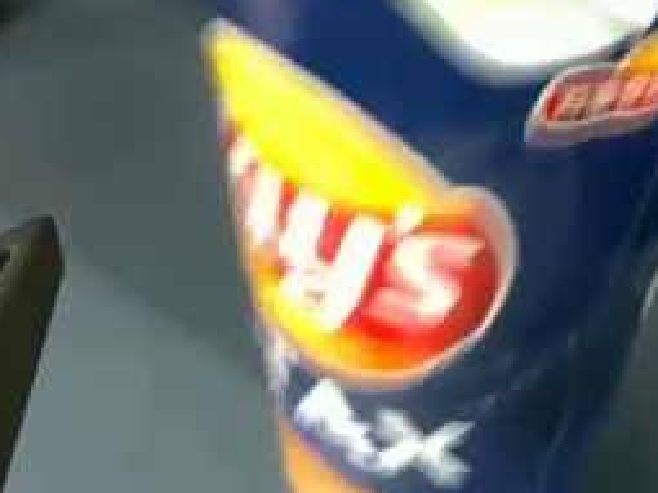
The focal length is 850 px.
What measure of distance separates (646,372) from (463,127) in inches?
8.75

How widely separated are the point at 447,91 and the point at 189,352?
0.226 meters

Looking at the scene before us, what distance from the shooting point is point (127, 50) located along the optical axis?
392 millimetres

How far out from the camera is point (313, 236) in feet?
0.289

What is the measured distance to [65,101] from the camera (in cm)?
36.9

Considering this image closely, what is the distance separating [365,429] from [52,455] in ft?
0.564

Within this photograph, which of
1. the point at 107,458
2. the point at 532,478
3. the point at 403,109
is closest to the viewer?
the point at 403,109

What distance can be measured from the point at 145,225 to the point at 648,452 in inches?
7.53

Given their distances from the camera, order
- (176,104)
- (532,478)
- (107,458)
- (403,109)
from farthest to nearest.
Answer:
(176,104) > (107,458) > (532,478) > (403,109)

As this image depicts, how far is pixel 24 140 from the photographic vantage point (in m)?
0.354

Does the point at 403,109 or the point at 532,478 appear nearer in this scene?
the point at 403,109

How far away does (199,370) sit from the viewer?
0.277 m

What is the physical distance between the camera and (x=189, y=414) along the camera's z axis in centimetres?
26.6

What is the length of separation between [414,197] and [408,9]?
2.0 centimetres

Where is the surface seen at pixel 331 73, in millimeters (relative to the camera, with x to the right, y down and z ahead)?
(0, -14, 71)

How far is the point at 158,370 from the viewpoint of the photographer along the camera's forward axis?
27.8cm

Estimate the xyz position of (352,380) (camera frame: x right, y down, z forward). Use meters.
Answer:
(0.003, 0.017, 0.107)

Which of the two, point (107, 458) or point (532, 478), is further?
point (107, 458)

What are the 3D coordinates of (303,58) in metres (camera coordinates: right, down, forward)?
(-0.002, -0.016, 0.071)

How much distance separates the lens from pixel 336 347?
0.102 m

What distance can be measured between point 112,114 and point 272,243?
0.935ft

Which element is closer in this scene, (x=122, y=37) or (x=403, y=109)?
(x=403, y=109)

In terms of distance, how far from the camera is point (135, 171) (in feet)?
1.115
